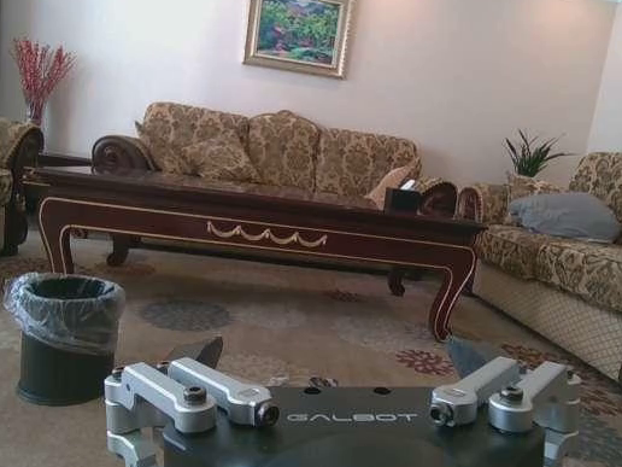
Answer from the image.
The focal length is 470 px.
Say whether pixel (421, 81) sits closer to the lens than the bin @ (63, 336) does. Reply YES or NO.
NO
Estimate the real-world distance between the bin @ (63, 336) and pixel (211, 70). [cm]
298.4 cm
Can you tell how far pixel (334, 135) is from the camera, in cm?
356.0 cm
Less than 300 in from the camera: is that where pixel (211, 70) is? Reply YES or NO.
YES
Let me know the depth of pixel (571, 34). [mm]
3884 mm
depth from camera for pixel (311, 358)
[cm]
160.6 cm
